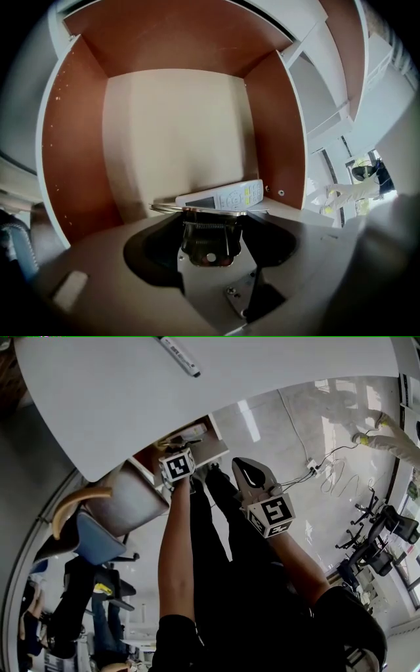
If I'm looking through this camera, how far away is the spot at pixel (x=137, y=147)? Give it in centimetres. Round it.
12cm
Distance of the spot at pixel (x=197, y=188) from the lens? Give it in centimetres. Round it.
16cm
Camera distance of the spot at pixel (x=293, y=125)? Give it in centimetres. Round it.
12cm
